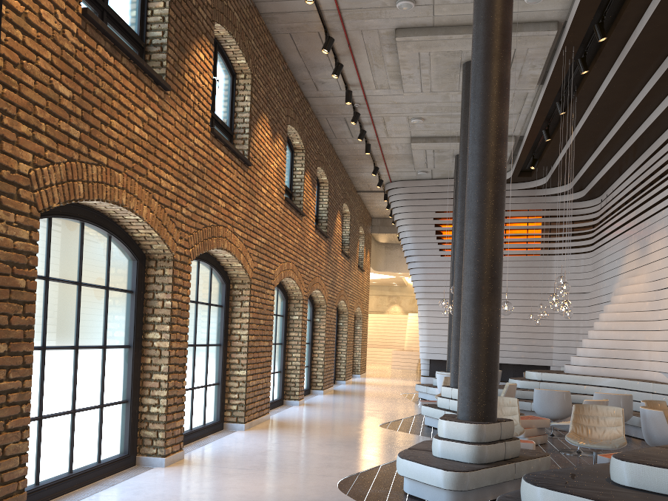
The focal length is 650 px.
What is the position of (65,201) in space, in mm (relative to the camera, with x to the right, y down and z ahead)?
(-2013, -365, 4915)

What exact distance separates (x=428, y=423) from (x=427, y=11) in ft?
20.9

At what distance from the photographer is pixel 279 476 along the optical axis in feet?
20.9

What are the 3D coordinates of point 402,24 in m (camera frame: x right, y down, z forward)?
(1.00, -3.34, 10.19)

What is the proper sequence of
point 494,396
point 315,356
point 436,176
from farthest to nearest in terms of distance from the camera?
point 436,176 → point 315,356 → point 494,396

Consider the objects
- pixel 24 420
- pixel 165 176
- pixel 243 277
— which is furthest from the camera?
pixel 243 277

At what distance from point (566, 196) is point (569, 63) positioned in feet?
26.3

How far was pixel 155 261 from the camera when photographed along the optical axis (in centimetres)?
690

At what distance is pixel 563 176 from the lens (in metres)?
17.1

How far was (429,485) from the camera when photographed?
5.64 metres

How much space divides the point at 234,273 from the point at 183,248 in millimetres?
2392

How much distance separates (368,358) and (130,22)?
32.0 meters

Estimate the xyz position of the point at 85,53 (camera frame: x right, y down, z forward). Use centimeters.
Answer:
(-193, -152, 524)

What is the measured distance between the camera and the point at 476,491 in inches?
221

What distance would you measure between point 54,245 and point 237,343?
4.50 meters

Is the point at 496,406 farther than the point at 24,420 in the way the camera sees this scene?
Yes

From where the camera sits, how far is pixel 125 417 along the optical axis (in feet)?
21.4

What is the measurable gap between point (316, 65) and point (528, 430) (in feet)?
23.1

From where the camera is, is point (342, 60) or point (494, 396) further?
point (342, 60)

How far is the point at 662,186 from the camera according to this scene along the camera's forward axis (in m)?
11.9

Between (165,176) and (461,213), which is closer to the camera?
(165,176)

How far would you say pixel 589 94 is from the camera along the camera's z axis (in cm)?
1211

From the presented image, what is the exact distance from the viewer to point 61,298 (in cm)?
546
